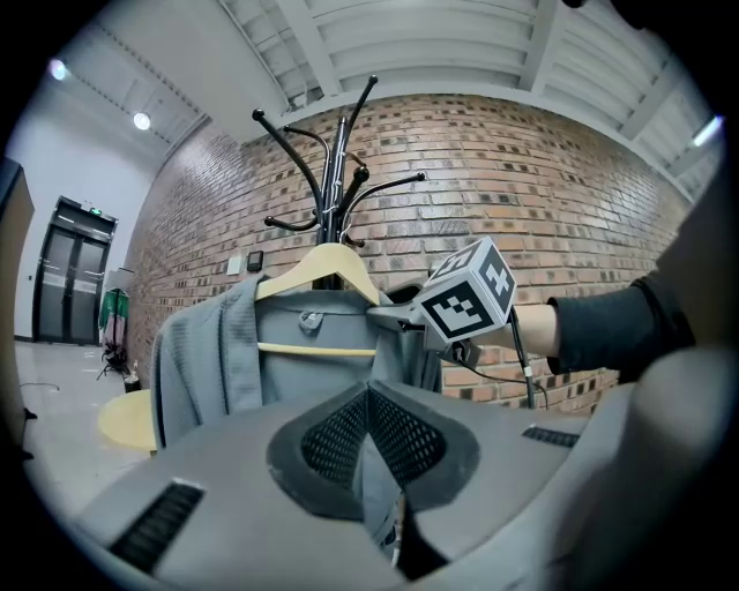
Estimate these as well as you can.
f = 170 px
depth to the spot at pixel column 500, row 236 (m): 0.533
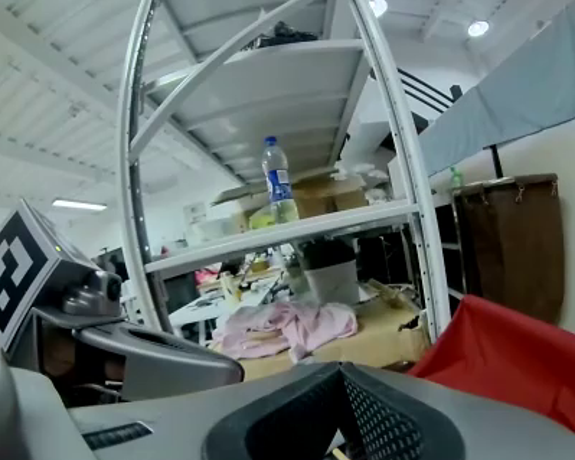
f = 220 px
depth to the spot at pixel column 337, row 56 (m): 0.492
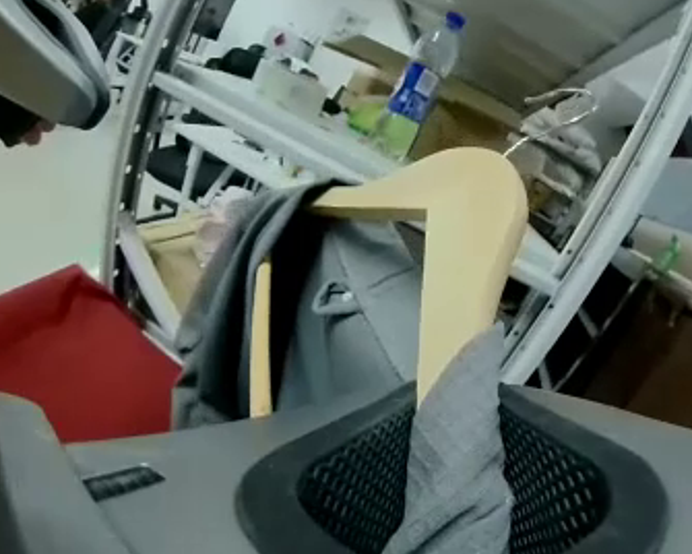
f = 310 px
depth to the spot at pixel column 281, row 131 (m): 0.350
